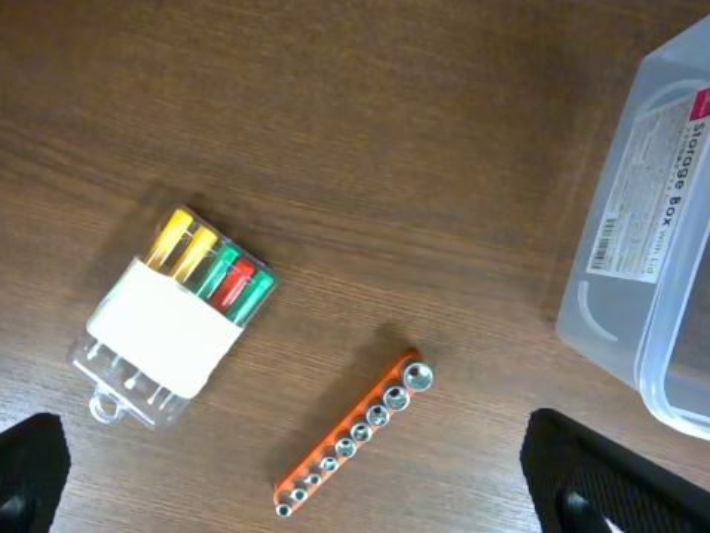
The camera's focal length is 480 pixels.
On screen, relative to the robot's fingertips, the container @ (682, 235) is higher.
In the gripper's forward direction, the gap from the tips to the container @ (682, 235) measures 3 in.
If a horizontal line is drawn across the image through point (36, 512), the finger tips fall above it.
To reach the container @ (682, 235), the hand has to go right.
